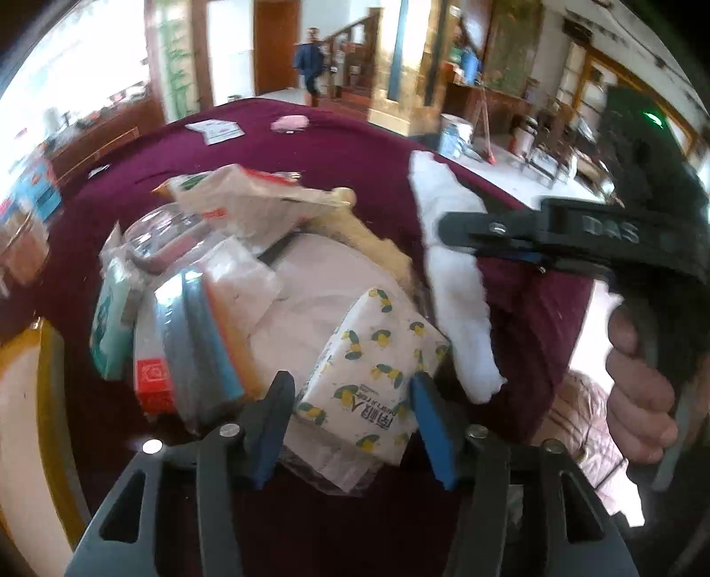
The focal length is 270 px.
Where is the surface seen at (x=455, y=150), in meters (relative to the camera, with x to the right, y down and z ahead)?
(0.881, -1.304, 1.900)

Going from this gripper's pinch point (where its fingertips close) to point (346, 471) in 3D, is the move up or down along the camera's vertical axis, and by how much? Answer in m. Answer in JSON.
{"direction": "down", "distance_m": 0.040}

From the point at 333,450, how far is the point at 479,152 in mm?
2933

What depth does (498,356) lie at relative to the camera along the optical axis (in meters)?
0.160

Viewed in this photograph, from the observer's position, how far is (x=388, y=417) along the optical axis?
106mm

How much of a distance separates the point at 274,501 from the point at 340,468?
40 mm

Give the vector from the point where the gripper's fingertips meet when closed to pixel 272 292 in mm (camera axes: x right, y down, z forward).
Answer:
(-38, -41, 0)

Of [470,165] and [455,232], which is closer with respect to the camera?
[455,232]

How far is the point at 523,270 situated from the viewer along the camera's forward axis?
21.0cm

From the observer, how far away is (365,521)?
0.101 m

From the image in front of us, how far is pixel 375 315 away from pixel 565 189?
3466mm

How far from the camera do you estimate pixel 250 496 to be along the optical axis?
10.4 cm

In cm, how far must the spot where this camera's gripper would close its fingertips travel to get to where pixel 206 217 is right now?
13.3

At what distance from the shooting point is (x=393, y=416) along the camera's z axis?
10.7cm

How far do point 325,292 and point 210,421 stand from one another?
0.082 metres

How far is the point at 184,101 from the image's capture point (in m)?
0.856

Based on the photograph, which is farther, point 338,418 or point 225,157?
point 225,157

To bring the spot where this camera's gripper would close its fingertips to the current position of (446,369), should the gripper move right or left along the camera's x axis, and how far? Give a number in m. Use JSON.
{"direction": "right", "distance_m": 0.055}

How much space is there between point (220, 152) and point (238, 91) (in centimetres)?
443.2

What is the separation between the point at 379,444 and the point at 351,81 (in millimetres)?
3687

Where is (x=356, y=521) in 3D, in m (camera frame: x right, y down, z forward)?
(0.003, 0.104, 0.101)

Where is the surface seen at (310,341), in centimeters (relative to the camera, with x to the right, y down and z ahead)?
(-1.8, 1.7, 12.3)

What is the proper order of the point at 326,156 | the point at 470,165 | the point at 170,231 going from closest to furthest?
the point at 170,231, the point at 326,156, the point at 470,165

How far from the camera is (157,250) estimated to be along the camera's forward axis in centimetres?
14.6

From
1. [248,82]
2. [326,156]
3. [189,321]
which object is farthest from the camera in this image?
[248,82]

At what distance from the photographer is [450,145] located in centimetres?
189.4

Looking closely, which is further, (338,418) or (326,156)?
(326,156)
